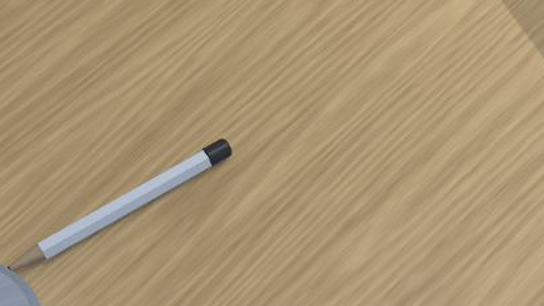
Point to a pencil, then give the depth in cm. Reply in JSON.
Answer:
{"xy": [124, 204], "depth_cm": 65.6}

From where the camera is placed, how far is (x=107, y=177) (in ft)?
2.210

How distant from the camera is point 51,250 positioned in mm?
644

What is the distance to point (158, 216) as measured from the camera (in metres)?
0.664

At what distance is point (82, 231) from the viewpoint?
649 mm

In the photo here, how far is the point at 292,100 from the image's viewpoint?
2.294 ft
